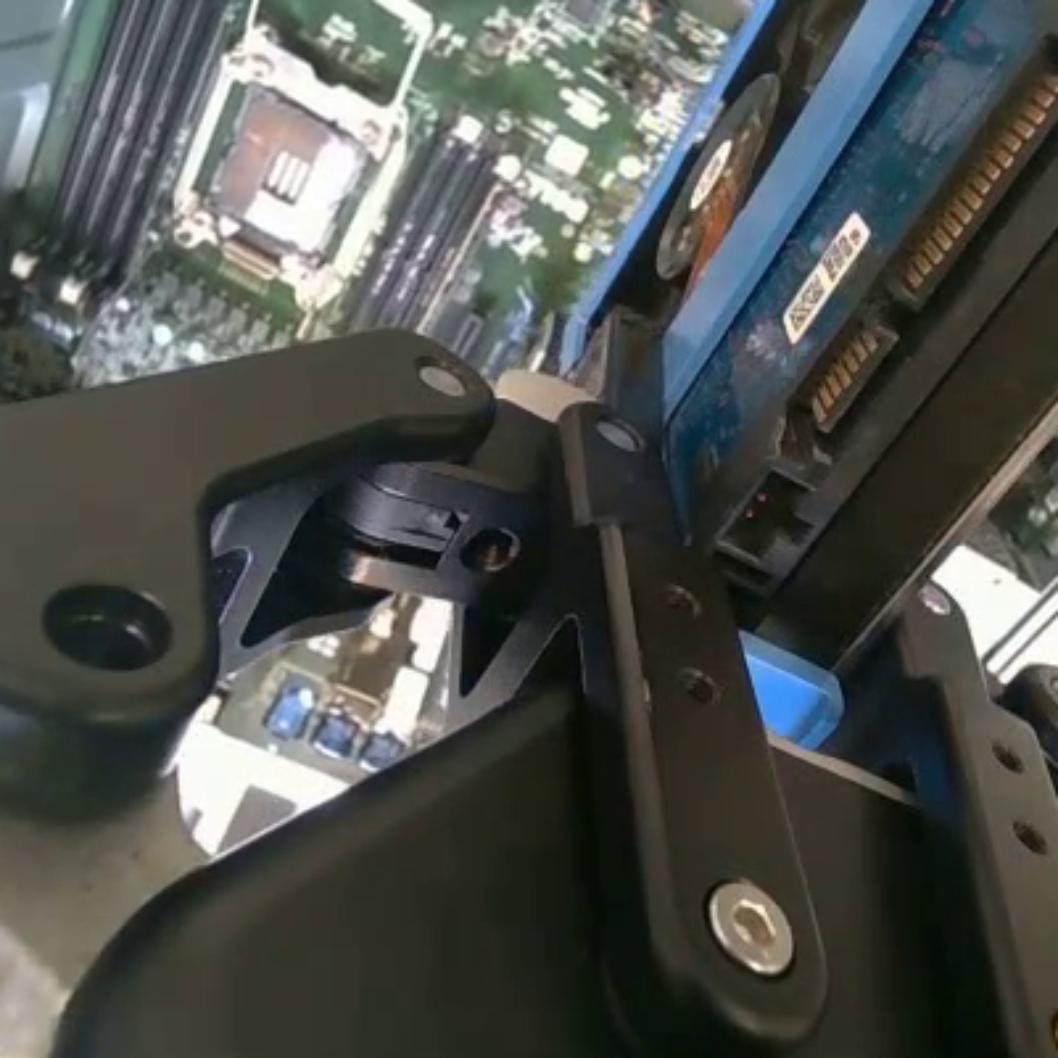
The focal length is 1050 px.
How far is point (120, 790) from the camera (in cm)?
6.6
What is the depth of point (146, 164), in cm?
43.7
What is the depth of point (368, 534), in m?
0.104
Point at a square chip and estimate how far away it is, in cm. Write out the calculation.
Location: (288, 172)
Opposite edges: (228, 152), (340, 204)
Span in pixels = sqrt((340 - 228)**2 + (204 - 152)**2) = 123 px
Physical span ~ 5.0 cm
Distance = focal length * physical span / span in pixels = 1050 * 5.0 / 123 = 42.7 cm
